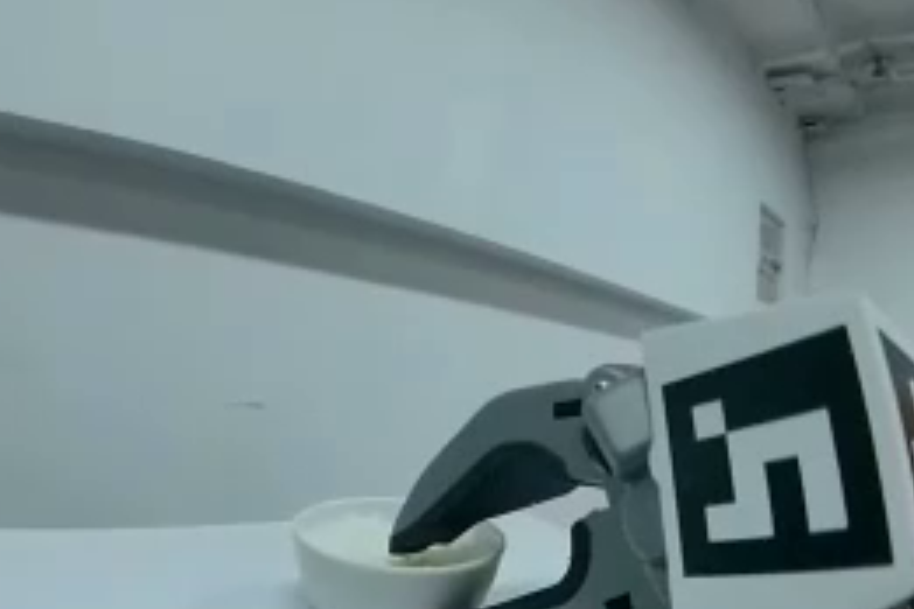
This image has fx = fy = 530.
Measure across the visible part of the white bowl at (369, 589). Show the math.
Physical size ≈ 8.2 cm
Opposite edges: (299, 568), (495, 568)
Size in the image = 495 - 299 = 196 px
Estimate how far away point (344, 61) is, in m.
1.076
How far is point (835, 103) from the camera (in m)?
2.787
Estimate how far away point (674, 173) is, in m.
2.017
